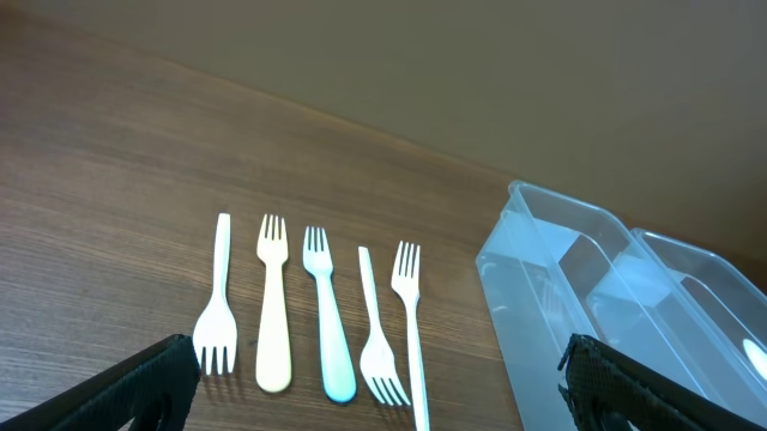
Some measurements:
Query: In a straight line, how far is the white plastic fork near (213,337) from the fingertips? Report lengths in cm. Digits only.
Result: 19.6
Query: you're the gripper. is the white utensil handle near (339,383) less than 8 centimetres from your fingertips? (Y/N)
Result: N
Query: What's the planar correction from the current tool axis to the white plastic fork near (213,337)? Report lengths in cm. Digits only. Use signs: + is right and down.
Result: (-11.0, 10.8)
